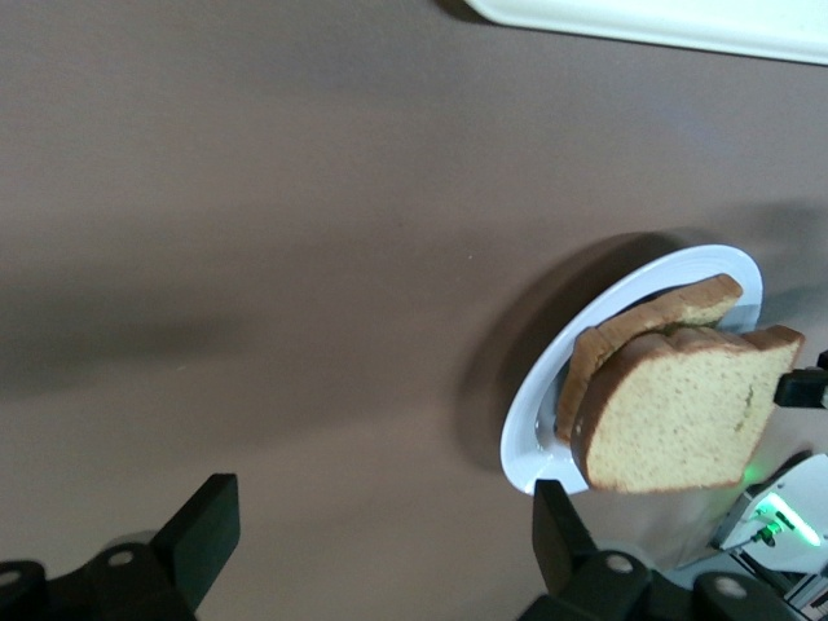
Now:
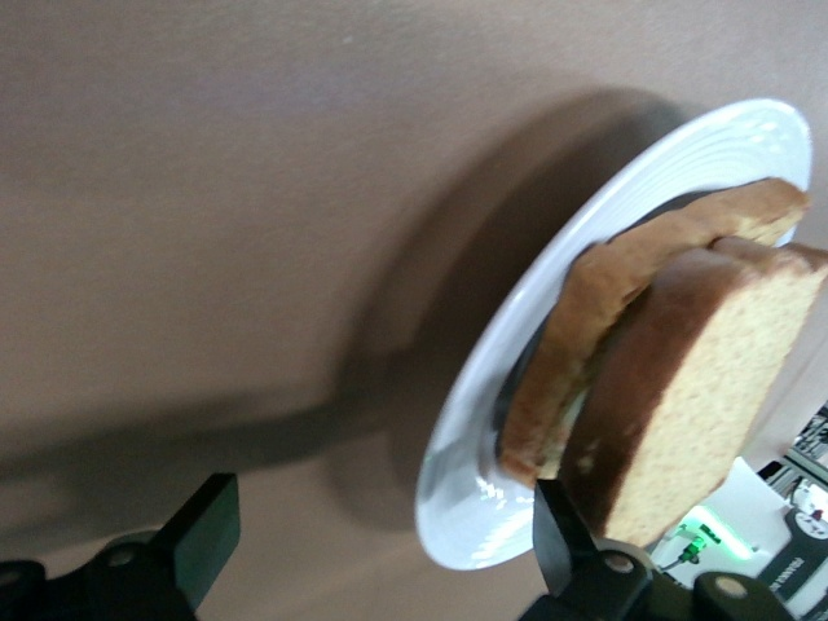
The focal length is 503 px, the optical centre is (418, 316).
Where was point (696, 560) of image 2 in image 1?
[773, 542]
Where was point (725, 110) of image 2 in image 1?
[660, 261]
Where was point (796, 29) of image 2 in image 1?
[755, 172]
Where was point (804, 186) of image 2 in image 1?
[757, 274]
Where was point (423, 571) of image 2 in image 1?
[511, 502]
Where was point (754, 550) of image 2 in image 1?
[825, 538]
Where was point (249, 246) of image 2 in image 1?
[427, 334]
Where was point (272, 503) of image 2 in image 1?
[427, 446]
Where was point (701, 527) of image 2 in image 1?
[777, 513]
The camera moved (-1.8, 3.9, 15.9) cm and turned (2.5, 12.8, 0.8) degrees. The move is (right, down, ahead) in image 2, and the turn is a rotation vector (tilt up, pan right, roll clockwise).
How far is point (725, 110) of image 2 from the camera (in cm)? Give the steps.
Match in image 1: (660, 261)
Lens distortion: small
Corrected for the turn = (660, 261) rotated by (-2.5, -12.8, -0.8) degrees = (532, 284)
Shift in x = 532 - 725 = -193 px
Pixels from centre = 532 - 418 = 114 px
Depth = (focal length * move right - pixels from centre * move ahead) / shift = (503 * (-1.8) - 114 * 15.9) / (-193) = (-905.4 - 1812.6) / (-193) = -2718 / (-193) = 14.1 cm
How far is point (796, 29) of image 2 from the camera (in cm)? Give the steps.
Match in image 1: (755, 172)
Lens distortion: small
Corrected for the turn = (755, 172) rotated by (-2.5, -12.8, -0.8) degrees = (607, 206)
Shift in x = 607 - 796 = -189 px
Pixels from centre = 607 - 418 = 189 px
Depth = (focal length * move right - pixels from centre * move ahead) / shift = (503 * (-1.8) - 189 * 15.9) / (-189) = (-905.4 - 3005.1) / (-189) = -3910.5 / (-189) = 20.7 cm
